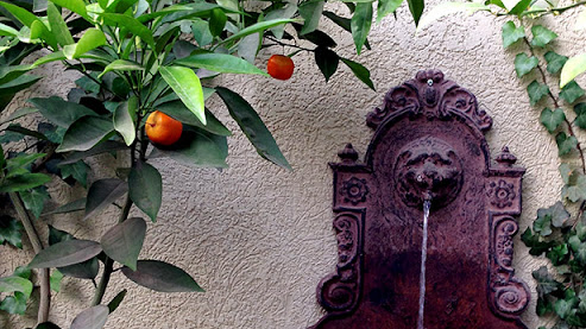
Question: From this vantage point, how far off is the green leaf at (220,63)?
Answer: ~3.9 feet.

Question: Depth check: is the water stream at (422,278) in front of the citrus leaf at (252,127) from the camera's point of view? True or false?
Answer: False.

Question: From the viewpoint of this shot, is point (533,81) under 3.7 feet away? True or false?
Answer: False.

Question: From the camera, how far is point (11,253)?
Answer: ~5.4 feet.

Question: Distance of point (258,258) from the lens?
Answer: ~5.4 feet.

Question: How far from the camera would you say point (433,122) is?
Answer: ~5.5 feet.

